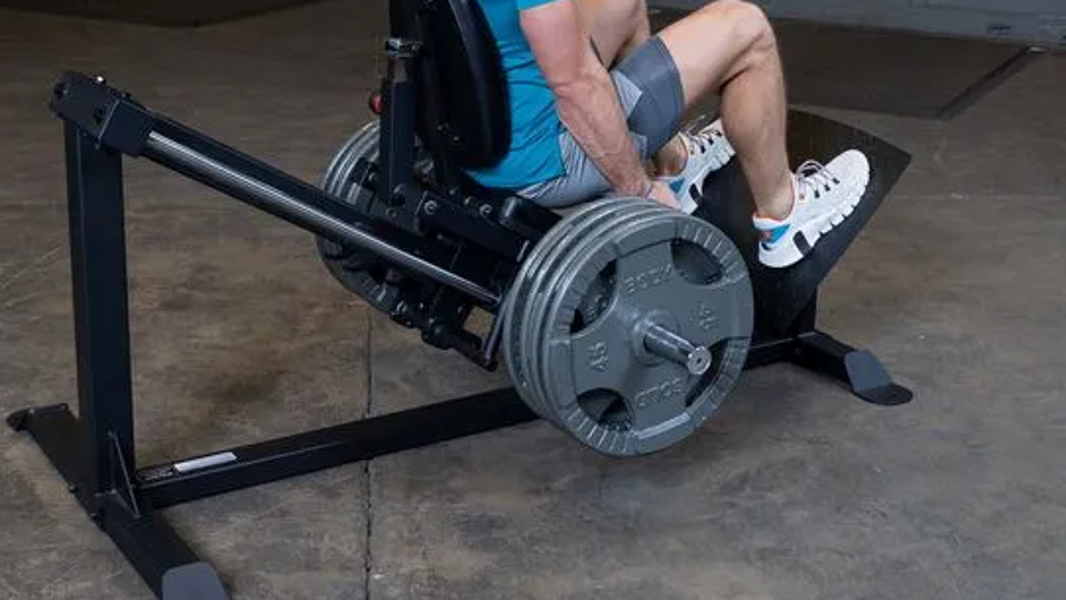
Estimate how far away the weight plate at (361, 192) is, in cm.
295.5
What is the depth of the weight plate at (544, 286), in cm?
248.6
